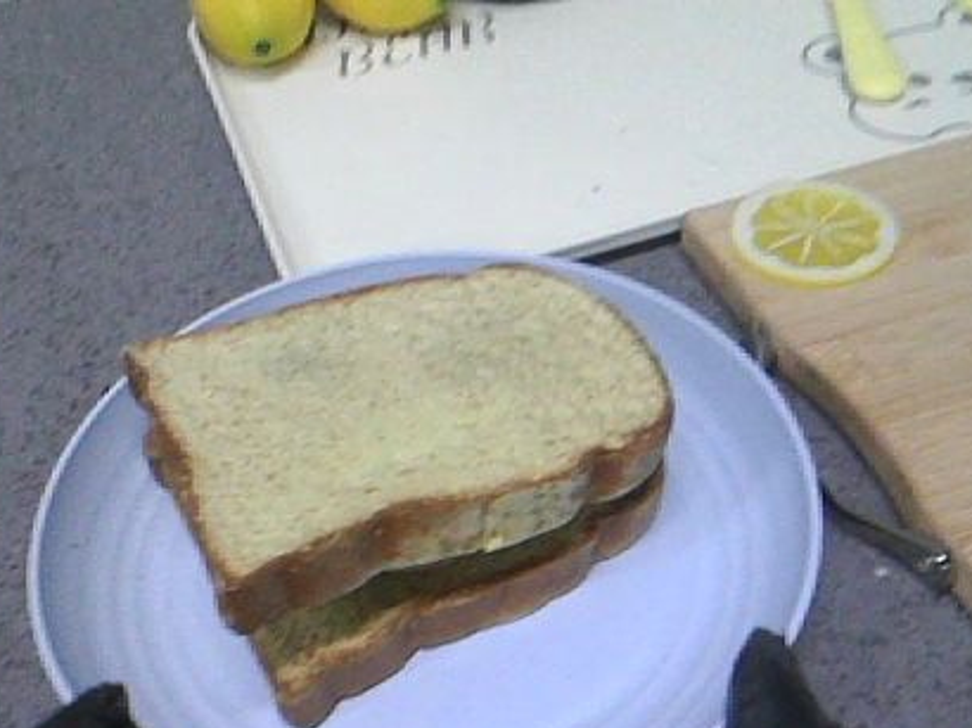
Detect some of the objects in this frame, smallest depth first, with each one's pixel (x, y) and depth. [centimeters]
1. sandwich: [363, 480], 29.7 cm
2. lemon slice: [807, 231], 41.1 cm
3. yellow plastic utensil: [873, 69], 49.4 cm

